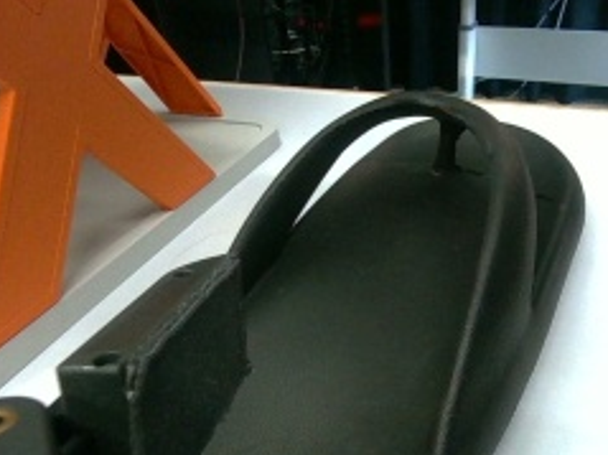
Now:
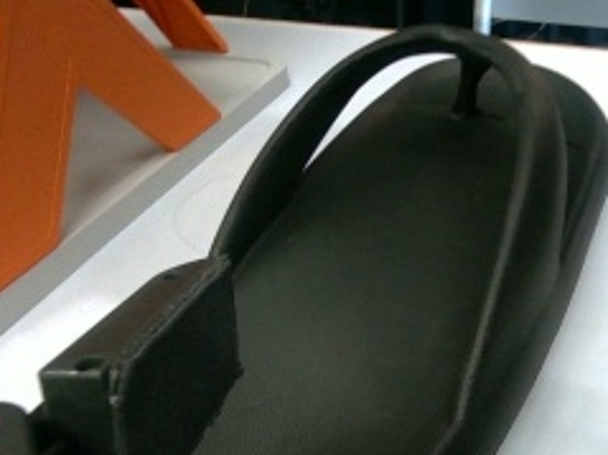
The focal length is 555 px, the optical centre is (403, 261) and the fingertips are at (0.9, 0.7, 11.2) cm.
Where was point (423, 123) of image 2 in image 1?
[405, 179]
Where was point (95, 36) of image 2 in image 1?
[100, 104]
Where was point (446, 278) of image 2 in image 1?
[426, 323]
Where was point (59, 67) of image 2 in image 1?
[68, 132]
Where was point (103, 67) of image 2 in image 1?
[106, 131]
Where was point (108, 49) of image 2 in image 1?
[111, 115]
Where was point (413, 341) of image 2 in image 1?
[395, 383]
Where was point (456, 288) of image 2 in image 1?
[435, 332]
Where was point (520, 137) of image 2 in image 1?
[491, 189]
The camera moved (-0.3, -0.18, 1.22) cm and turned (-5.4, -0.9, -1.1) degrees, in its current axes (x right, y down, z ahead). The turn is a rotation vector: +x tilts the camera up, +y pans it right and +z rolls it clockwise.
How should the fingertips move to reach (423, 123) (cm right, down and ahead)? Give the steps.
Same point in image 1: (405, 179)
Lens distortion: small
Without the rotation = (405, 179) rotated by (5.4, 0.9, 1.1) degrees = (416, 125)
Parallax in x = 416 - 423 = -7 px, too small to triangulate
Depth by eye: about 25.2 cm
Right of the camera = (x - centre x) * depth / focal length = (423 - 403) * 25.2 / 555 = 0.9 cm
Down from the camera = (y - centre y) * depth / focal length = (123 - 261) * 25.2 / 555 = -6.3 cm
From the fingertips = (right, down, depth) - fingertips = (0.9, -6.3, 25.2) - (0.9, 0.7, 11.2) = (0.0, -7.0, 14.0) cm
Between the fingers? no
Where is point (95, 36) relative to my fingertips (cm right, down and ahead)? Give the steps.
Same point in image 1: (100, 104)
Lens distortion: small
Without the rotation = (100, 104) rotated by (5.4, 0.9, 1.1) degrees = (105, 41)
Parallax in x = 105 - 95 = 10 px
Pixels from centre = 105 - 403 = -298 px
Depth = (focal length * move right - pixels from centre * move ahead) / parallax = (555 * (-0.3) - (-298) * 1.22) / 10 = (-166.5 - (-363.56)) / 10 = 197.06 / 10 = 19.7 cm
Right of the camera = (x - centre x) * depth / focal length = (95 - 403) * 19.7 / 555 = -10.9 cm
Down from the camera = (y - centre y) * depth / focal length = (36 - 261) * 19.7 / 555 = -8.0 cm
From the fingertips = (right, down, depth) - fingertips = (-10.9, -8.0, 19.7) - (0.9, 0.7, 11.2) = (-11.8, -8.7, 8.5) cm
Between the fingers? no
